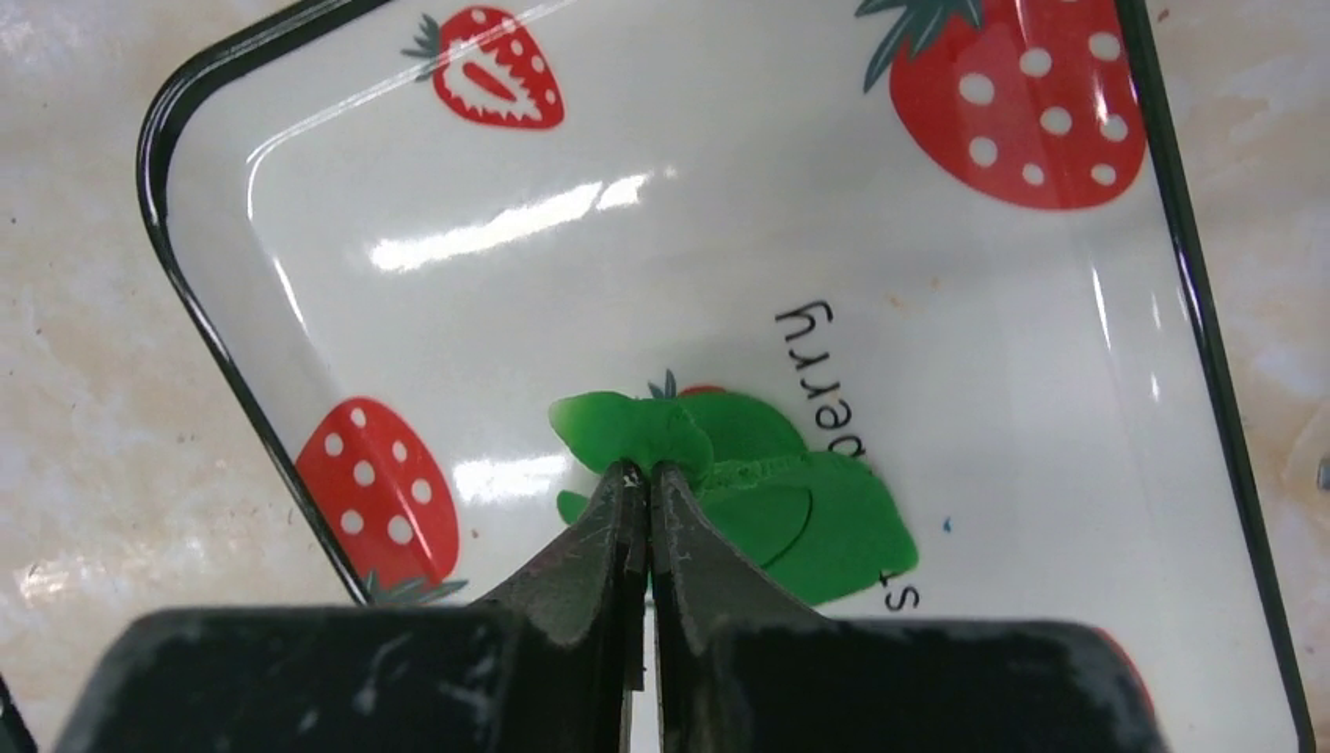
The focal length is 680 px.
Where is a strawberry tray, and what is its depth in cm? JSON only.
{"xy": [814, 207], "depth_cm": 19.2}
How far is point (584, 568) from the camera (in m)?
0.087
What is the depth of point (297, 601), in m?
0.236
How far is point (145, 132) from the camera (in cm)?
19.6
